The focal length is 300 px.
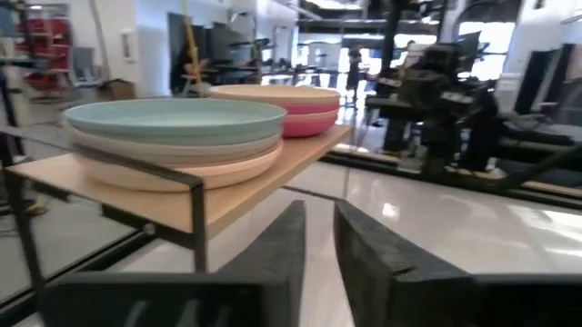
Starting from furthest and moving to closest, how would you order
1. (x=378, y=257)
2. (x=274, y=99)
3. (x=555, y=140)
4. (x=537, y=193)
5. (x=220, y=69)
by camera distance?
(x=220, y=69) → (x=555, y=140) → (x=537, y=193) → (x=274, y=99) → (x=378, y=257)

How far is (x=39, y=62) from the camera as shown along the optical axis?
212.1cm

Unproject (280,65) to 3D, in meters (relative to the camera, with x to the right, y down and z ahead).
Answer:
(-0.218, -1.690, 4.928)

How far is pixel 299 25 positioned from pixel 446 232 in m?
4.972

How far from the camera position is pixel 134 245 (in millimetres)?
395

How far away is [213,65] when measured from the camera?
162.49 inches

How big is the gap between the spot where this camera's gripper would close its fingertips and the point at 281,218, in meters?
0.025

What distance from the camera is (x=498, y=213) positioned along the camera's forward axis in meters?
0.552

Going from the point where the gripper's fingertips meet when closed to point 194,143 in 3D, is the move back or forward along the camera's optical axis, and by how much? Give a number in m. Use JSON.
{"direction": "forward", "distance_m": 0.106}

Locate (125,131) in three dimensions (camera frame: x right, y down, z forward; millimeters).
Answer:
(-119, -25, 208)

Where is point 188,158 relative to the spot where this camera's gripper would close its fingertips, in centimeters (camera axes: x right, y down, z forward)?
(-8.8, -2.5, 11.0)

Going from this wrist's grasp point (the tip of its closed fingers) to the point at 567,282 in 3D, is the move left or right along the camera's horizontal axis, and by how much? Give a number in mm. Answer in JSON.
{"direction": "right", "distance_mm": 22}

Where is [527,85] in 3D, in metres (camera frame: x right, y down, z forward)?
(3.699, -1.278, 4.599)

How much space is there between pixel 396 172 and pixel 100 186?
2.065ft

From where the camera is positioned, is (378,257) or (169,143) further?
(169,143)

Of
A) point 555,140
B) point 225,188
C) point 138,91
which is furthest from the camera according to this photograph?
point 138,91

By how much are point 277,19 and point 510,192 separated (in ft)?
15.924

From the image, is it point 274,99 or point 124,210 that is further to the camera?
point 274,99

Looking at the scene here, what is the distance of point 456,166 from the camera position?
2.437 feet

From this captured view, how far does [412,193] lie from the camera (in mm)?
616

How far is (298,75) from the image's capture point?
4954 mm

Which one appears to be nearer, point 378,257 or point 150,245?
point 378,257

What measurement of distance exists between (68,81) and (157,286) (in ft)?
19.626

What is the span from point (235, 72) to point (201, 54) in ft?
1.921

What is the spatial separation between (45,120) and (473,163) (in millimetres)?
5076

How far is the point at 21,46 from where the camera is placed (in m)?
2.100

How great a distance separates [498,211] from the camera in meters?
0.561
